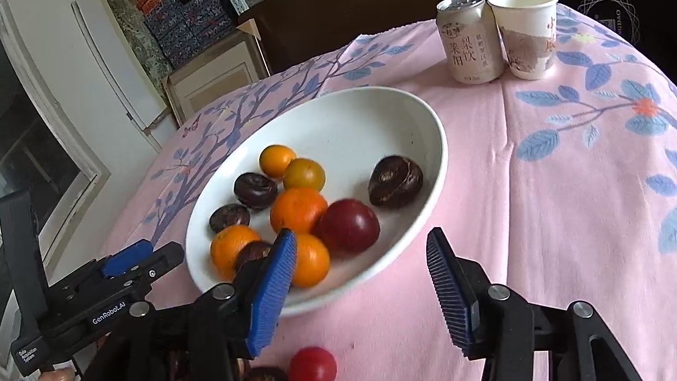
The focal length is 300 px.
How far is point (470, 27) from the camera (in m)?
0.262
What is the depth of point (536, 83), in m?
0.263
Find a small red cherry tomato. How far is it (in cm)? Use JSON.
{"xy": [312, 370], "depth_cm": 13.4}
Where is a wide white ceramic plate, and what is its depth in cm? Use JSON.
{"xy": [423, 118], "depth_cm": 25.3}
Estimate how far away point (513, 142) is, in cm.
22.4
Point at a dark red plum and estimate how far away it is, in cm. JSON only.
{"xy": [349, 223], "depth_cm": 18.3}
